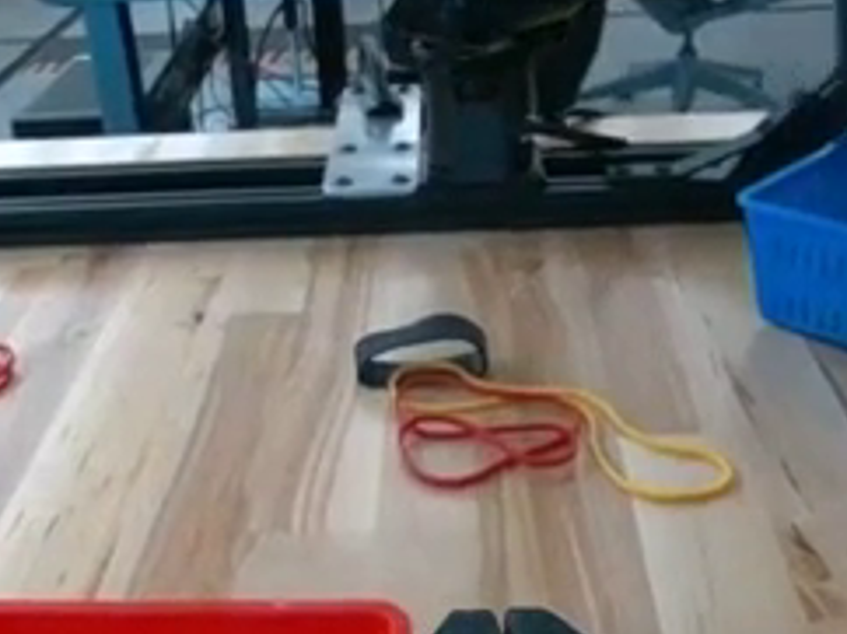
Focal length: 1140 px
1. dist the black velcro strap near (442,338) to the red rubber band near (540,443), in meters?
It comes to 0.070 meters.
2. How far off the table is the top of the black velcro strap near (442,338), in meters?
Its top is 0.016 meters up.
